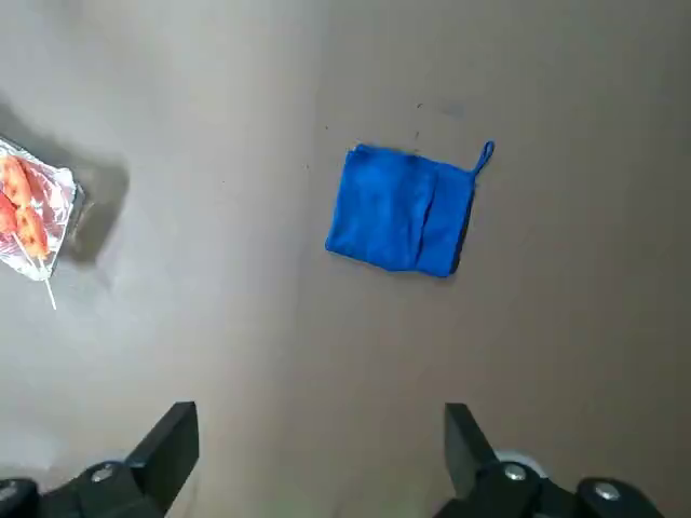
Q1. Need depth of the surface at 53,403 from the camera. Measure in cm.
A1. Its depth is about 61.5 centimeters.

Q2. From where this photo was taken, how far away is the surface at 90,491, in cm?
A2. Roughly 9.0 centimeters.

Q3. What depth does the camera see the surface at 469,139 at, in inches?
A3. It's roughly 21.1 inches from the lens.

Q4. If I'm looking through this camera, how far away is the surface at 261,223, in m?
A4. Looks like 0.564 meters.

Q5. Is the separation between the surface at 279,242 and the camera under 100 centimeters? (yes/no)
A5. Yes

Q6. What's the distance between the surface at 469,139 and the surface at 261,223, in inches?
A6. Close to 11.5 inches.

